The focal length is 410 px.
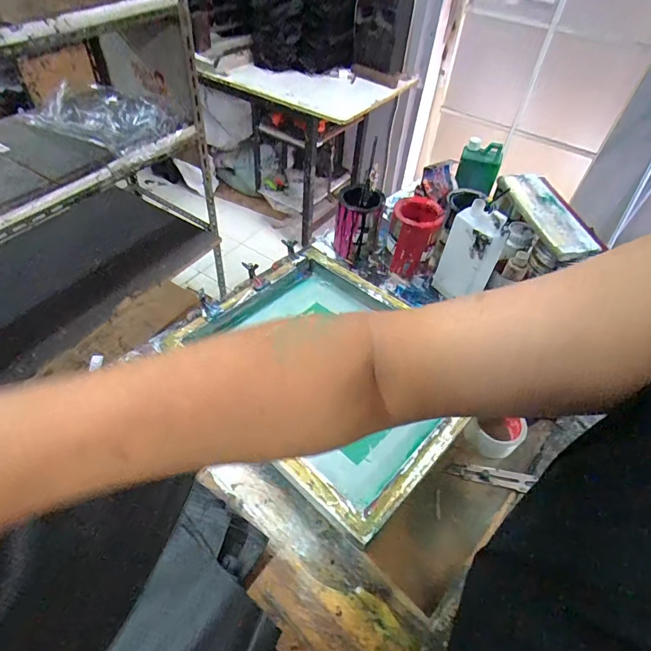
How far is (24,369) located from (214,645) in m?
0.982

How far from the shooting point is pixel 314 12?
2.057 meters

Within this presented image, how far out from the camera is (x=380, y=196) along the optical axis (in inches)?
38.00

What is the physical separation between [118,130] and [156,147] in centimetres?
19.8

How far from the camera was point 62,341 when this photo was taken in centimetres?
121.7

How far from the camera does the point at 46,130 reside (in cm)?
125.4

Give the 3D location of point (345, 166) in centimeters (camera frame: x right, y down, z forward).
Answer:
(11.8, -91.8, 237.6)

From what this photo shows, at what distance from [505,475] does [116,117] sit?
4.938 feet

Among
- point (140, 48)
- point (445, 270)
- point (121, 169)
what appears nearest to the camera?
point (445, 270)

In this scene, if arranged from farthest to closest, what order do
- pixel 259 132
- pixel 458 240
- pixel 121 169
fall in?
1. pixel 259 132
2. pixel 121 169
3. pixel 458 240

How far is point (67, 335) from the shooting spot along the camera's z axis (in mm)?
1232

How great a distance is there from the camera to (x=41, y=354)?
3.861ft

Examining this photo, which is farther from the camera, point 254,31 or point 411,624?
point 254,31

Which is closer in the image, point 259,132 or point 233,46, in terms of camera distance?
point 233,46

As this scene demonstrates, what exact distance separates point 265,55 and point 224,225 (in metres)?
1.042

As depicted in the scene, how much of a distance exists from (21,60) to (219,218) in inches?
42.26

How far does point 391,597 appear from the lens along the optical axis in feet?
1.862

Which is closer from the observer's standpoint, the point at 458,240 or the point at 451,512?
the point at 451,512

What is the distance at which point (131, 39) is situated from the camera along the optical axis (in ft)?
4.226

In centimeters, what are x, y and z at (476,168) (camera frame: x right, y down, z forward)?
(36.1, -37.4, 98.1)

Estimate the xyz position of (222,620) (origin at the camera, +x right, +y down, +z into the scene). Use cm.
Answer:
(-13.0, 37.1, 51.8)

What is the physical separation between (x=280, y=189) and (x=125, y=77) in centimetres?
93.2

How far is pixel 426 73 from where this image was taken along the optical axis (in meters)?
2.106
